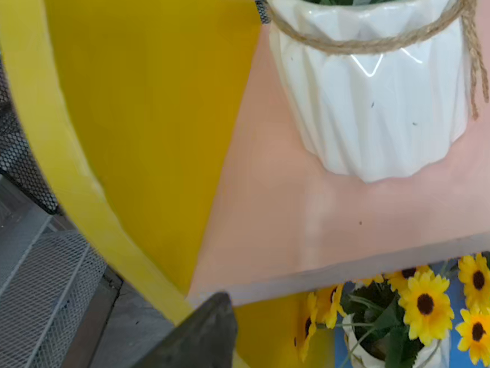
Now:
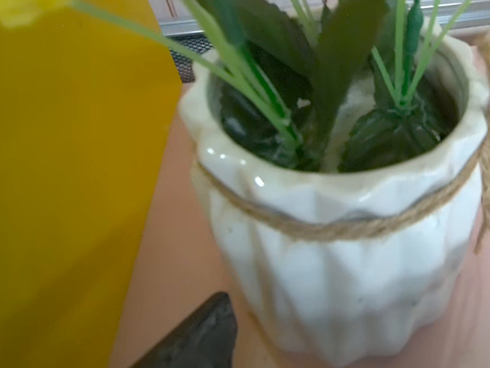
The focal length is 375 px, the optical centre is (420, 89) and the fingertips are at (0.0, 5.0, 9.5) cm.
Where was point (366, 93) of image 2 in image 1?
out of view
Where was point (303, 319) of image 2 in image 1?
[339, 128]
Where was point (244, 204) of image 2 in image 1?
[299, 35]
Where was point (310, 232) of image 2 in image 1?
[337, 46]
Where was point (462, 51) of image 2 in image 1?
out of view
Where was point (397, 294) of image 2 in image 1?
[401, 109]
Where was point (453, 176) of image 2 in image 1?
[433, 18]
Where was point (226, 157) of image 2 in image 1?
[288, 1]
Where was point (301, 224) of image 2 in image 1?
[331, 41]
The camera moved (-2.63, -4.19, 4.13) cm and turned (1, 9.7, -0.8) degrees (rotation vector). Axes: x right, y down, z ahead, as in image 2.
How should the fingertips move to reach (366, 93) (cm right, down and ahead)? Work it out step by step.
Same point in image 1: out of view, so can't triangulate
Depth ≈ 11.2 cm
Right of the camera = (x − centre x) × depth / focal length = (366 − 420) × 11.2 / 375 = -1.6 cm
Down from the camera = (y − centre y) × depth / focal length = (93 − 89) × 11.2 / 375 = 0.1 cm
From the fingertips = (right, down, depth) − fingertips = (-1.6, 0.1, 11.2) − (0.0, 5.0, 9.5) = (-1.6, -4.9, 1.7) cm
Between the fingers? no
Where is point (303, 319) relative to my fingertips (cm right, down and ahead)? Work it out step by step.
Same point in image 1: (339, 128)
Lens distortion: small
Corrected for the turn = (339, 128) rotated by (-1, -9.7, 0.8) degrees = (268, 135)
Shift in y = 135 − 319 = -184 px
Pixels from centre = 135 − 89 = 46 px
Depth = (focal length × move down − pixels from centre × move ahead) / shift = (375 × (-4.19) − 46 × 4.13) / (-184) = (-1571.25 − 189.98) / (-184) = -1761.23 / (-184) = 9.6 cm
Right of the camera ≈ -3.0 cm
Down from the camera ≈ 5.5 cm
From the fingertips = (right, down, depth) − fingertips = (-3.0, 5.5, 9.6) − (0.0, 5.0, 9.5) = (-3.0, 0.5, 0.1) cm
Between the fingers? maybe
